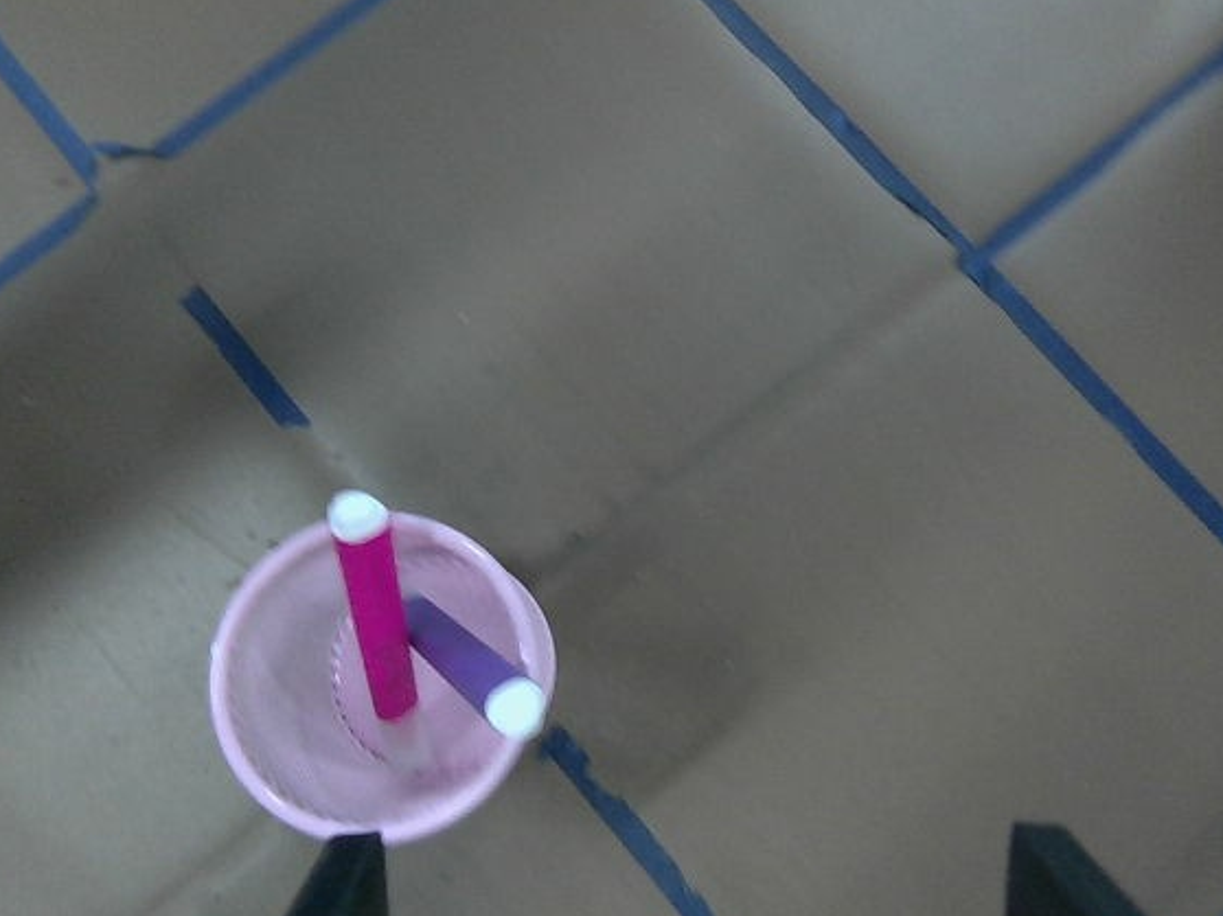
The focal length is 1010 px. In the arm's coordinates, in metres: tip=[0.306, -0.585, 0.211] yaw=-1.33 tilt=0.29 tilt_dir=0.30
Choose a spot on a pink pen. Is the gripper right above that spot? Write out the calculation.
Pink pen: at (360, 527)
Where the gripper would land: (664, 763)
Error right in the picture: about -0.080 m
Error up in the picture: about 0.069 m
Picture right, in the arm's axes = (cos(yaw), sin(yaw)) = (cos(-1.33), sin(-1.33)) = (0.238, -0.971)
Picture up, in the arm's axes = (-sin(yaw), cos(yaw)) = (0.971, 0.238)
Move = error right * picture right + error up * picture up = -0.080 * (0.238, -0.971) + 0.069 * (0.971, 0.238) = (0.048, 0.094) m
New position = tip + move = (0.306, -0.585) + (0.048, 0.094) = (0.354, -0.491) m
Distance to move = sqrt(0.048^2 + 0.094^2) = 0.106 m
Lined up (within 0.02 m)? 0.106 >= 0.02, so no
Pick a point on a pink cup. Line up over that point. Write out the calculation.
Pink cup: at (296, 726)
Where the gripper would land: (664, 763)
Error right in the picture: about -0.112 m
Error up in the picture: about 0.016 m
Picture right, in the arm's axes = (cos(yaw), sin(yaw)) = (cos(-1.33), sin(-1.33)) = (0.238, -0.971)
Picture up, in the arm's axes = (-sin(yaw), cos(yaw)) = (0.971, 0.238)
Move = error right * picture right + error up * picture up = -0.112 * (0.238, -0.971) + 0.016 * (0.971, 0.238) = (-0.011, 0.113) m
New position = tip + move = (0.306, -0.585) + (-0.011, 0.113) = (0.295, -0.472) m
Distance to move = sqrt((-0.011)^2 + 0.113^2) = 0.114 m
Lined up before moving (within 0.02 m)? 0.114 >= 0.02, so no
